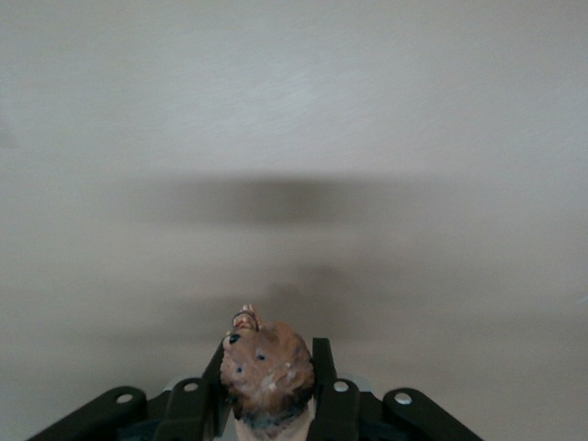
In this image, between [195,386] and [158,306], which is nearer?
[195,386]

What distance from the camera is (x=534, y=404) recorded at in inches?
10.05

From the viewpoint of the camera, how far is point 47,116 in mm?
208

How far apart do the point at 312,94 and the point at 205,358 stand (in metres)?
0.19

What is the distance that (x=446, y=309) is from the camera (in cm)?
23.8

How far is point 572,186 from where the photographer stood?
22.3cm

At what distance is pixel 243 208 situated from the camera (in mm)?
221

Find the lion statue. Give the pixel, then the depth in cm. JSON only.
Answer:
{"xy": [267, 372], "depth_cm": 12.5}

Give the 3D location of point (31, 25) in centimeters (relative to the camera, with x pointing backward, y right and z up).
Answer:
(-19.8, -14.8, 11.1)

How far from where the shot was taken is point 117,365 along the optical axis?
0.795 feet

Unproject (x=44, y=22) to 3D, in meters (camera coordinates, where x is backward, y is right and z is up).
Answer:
(-0.197, -0.141, 0.113)

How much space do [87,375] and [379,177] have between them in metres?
0.24

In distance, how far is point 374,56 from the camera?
0.20 m

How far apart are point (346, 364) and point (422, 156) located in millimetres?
147

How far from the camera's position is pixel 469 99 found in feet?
0.69

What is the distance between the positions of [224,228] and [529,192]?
0.635ft

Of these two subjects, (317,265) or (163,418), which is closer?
(163,418)

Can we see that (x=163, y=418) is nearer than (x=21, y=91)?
Yes
